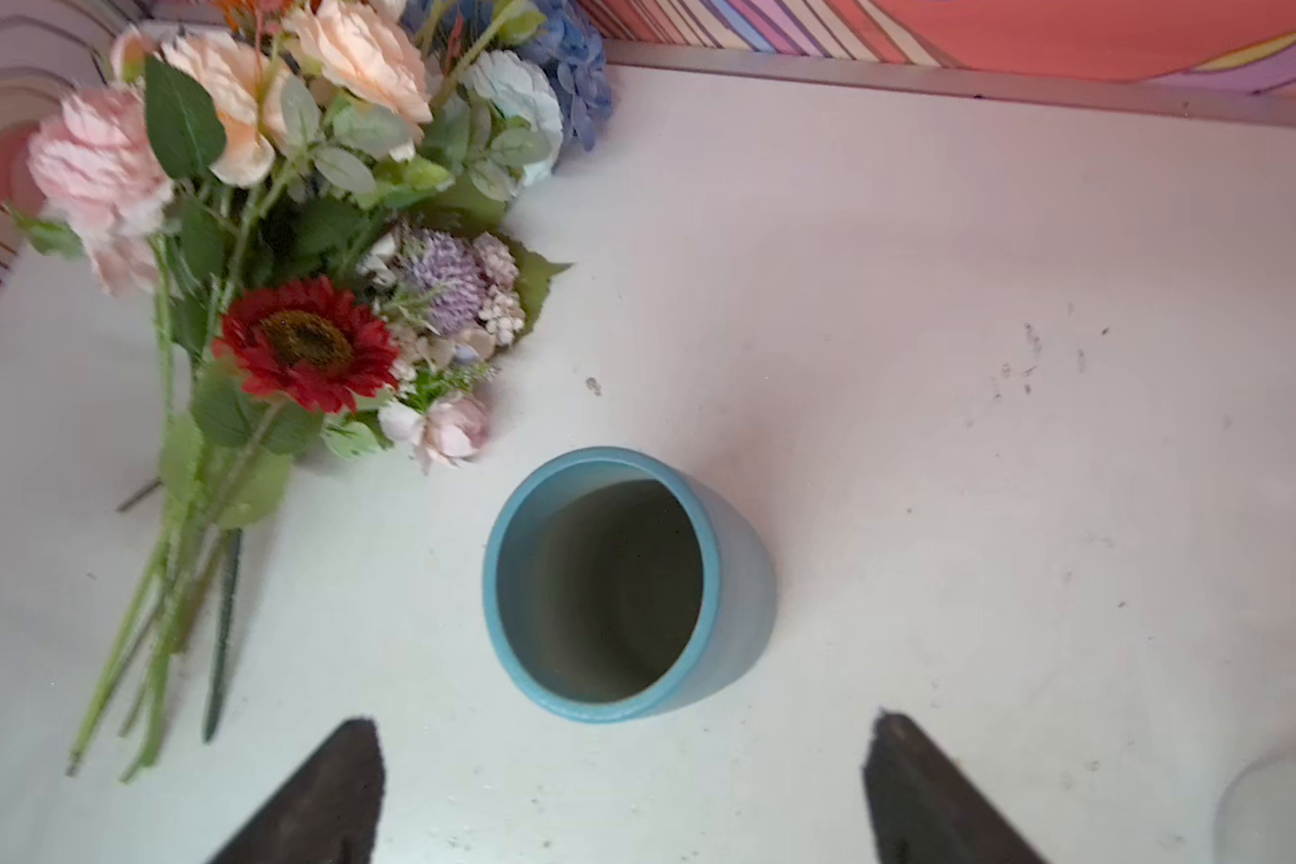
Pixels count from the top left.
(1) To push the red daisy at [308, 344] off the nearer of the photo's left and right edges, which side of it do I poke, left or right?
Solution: right
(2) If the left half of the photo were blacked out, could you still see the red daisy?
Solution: no
